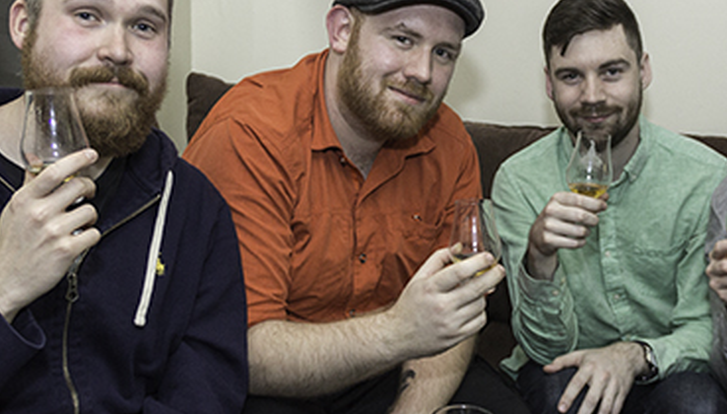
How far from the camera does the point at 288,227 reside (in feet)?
6.55

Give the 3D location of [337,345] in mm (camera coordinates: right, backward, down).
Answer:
(-52, -1823, 289)

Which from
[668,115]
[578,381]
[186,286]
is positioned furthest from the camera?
[668,115]

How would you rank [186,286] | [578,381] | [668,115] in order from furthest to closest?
[668,115]
[578,381]
[186,286]

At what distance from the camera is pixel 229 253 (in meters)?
1.72

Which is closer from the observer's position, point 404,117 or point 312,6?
point 404,117

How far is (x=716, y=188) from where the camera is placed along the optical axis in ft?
7.14

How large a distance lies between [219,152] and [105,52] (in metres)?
0.44

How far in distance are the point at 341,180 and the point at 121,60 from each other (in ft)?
2.11

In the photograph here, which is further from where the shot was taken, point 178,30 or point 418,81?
point 178,30

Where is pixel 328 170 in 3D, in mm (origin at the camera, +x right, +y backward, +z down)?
(-81, -2079, -84)

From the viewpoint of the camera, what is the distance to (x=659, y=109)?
111 inches

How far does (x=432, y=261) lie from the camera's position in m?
1.65

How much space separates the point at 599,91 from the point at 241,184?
37.0 inches

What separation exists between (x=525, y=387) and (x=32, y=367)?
1.20m

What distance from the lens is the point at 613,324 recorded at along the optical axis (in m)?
2.21

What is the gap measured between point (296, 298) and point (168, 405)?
0.53 meters

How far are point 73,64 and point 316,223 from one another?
0.66m

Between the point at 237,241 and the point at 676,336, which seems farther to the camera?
the point at 676,336

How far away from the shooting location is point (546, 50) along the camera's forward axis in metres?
2.36

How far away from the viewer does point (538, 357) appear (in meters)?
2.19

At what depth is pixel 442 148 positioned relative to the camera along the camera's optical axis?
7.42ft

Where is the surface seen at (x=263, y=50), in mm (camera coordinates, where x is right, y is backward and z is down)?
(-362, -3310, -569)
